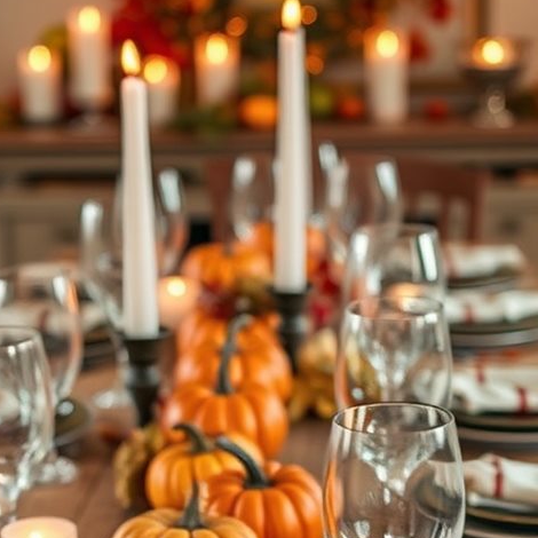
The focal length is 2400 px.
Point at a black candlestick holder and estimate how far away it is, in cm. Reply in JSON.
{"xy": [144, 372], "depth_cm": 197.2}
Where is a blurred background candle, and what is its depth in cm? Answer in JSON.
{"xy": [136, 206], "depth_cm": 190.8}
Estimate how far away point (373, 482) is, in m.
1.385
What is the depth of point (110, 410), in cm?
217.2
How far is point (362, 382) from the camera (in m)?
1.839
